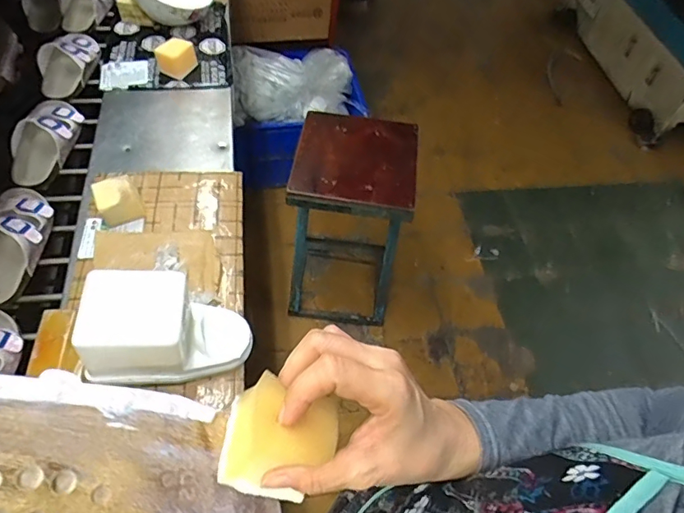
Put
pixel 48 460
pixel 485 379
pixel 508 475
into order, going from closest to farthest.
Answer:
pixel 48 460, pixel 508 475, pixel 485 379

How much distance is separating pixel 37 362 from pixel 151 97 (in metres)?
0.565

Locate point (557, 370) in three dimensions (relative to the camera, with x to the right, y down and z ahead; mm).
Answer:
(775, 409, 1723)

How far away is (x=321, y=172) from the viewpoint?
1.154 meters

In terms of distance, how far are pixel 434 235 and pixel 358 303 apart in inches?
15.01

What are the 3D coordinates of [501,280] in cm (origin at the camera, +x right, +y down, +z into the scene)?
(59.3, 9.0, 178.2)

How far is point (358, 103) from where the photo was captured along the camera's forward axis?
68.73 inches

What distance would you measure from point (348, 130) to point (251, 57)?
0.646 m

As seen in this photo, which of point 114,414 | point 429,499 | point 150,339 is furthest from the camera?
point 150,339

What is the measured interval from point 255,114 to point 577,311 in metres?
1.339

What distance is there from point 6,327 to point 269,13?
1.437 m

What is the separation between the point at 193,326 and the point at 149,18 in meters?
0.777

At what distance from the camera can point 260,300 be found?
61.14 inches

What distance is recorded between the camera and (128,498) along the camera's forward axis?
220 millimetres

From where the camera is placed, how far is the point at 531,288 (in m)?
1.770

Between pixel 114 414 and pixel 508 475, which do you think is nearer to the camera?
pixel 114 414

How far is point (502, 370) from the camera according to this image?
60.72 inches

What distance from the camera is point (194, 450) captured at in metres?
0.251

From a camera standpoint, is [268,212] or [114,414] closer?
[114,414]

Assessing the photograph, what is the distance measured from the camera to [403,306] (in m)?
1.579

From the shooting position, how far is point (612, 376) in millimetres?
1700

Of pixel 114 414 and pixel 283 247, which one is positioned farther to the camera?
pixel 283 247

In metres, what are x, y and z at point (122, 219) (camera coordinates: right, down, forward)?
(-0.327, -0.056, 0.701)
